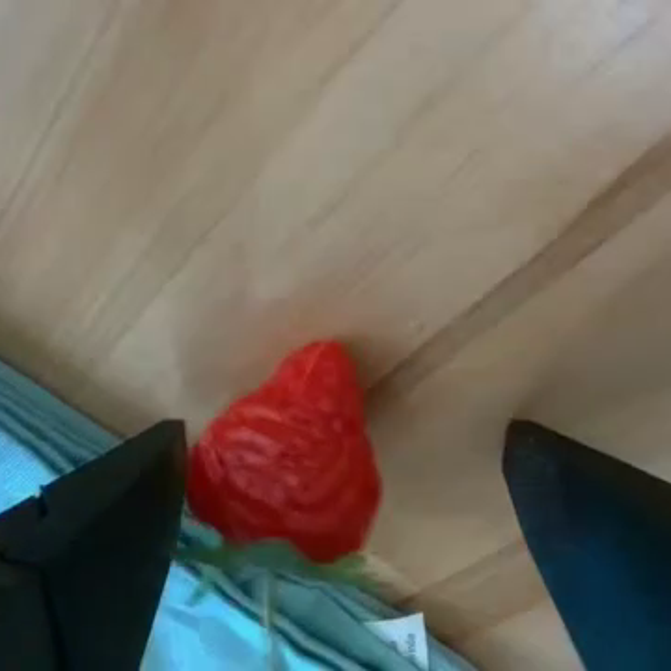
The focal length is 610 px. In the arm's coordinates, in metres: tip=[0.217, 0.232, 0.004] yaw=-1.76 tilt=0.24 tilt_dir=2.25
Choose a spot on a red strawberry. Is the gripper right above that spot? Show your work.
Red strawberry: at (286, 463)
Spot straight below the gripper: (350, 447)
Error right in the image ~ -0.008 m
Error up in the image ~ 0.012 m, ignoring height (the point only appears below the landing spot because of the viewpoint)
Image right, in the arm's axes = (cos(yaw), sin(yaw)) = (cos(-1.76), sin(-1.76)) = (-0.188, -0.982)
Image up, in the arm's axes = (-sin(yaw), cos(yaw)) = (0.982, -0.188)
Move = error right * image right + error up * image up = -0.008 * (-0.188, -0.982) + 0.012 * (0.982, -0.188) = (0.013, 0.006) m
New position = tip + move = (0.217, 0.232) + (0.013, 0.006) = (0.230, 0.238) m
Distance to move = sqrt(0.013**2 + 0.006**2) = 0.014 m
Lined up (within 0.02 m)? 0.014 < 0.02, so yes
